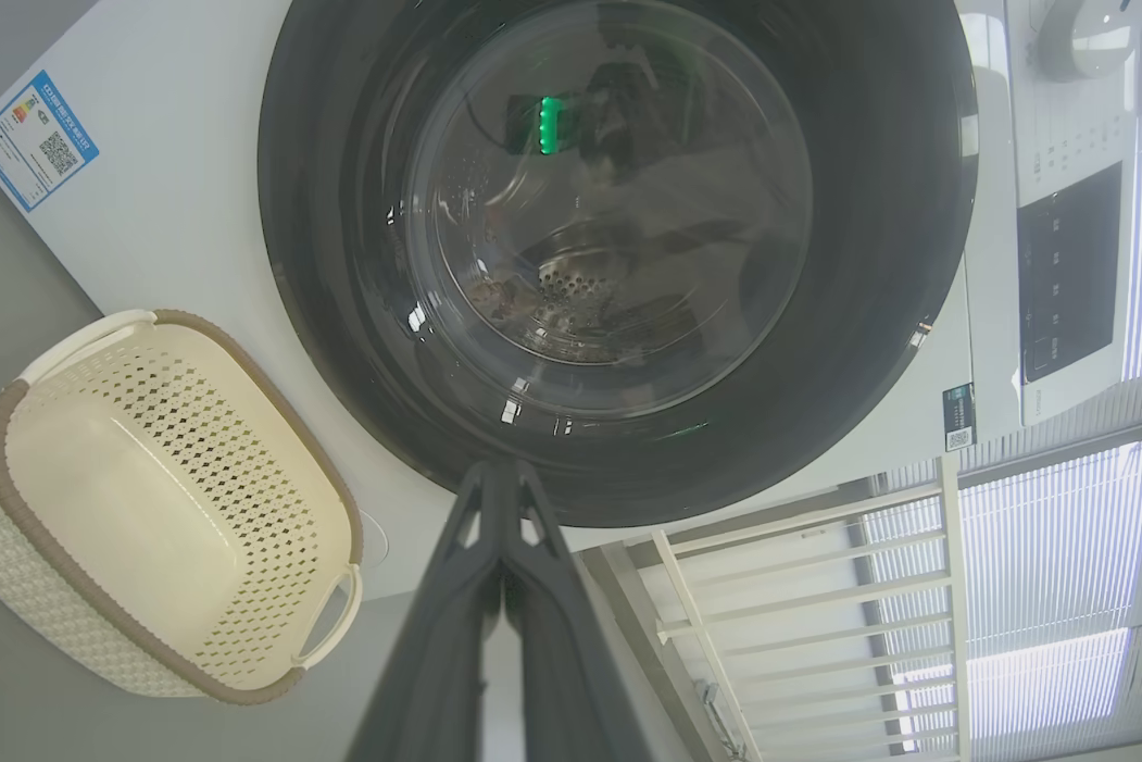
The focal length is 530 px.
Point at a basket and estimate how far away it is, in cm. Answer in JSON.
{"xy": [147, 509], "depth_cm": 47.3}
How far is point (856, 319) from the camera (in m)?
0.350
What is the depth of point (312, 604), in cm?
46.1
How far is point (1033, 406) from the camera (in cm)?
40.8
